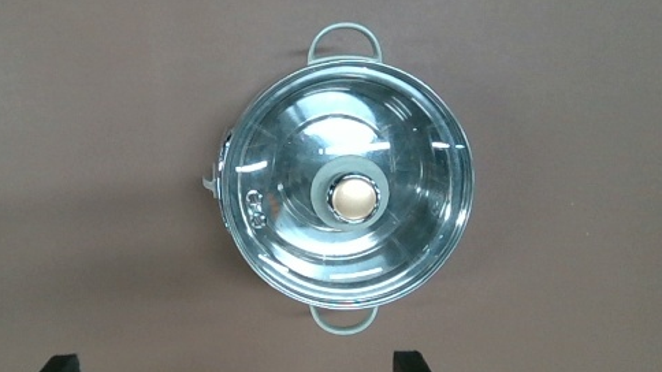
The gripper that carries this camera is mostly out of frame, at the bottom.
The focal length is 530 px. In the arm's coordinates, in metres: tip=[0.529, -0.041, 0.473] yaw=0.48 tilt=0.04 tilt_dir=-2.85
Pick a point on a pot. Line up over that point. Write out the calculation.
Pot: pixel (349, 193)
Where the gripper would land: (273, 181)
Gap right in the image ≈ 0.069 m
Gap up in the image ≈ 0.006 m (measured in the arm's xy plane; from this camera angle, the point appears below the landing spot)
Image right, in the arm's axes = (cos(yaw), sin(yaw)) = (cos(0.48), sin(0.48)) = (0.887, 0.462)
Image up, in the arm's axes = (-sin(yaw), cos(yaw)) = (-0.462, 0.887)
Move = gap right · image right + gap up · image up = 0.069 · (0.887, 0.462) + 0.006 · (-0.462, 0.887) = (0.058, 0.037) m
New position = tip + move = (0.529, -0.041) + (0.058, 0.037) = (0.587, -0.004) m
Length of the move = √(0.058² + 0.037²) = 0.069 m
Lined up before moving (within 0.02 m)? 0.069 ≥ 0.02, so no
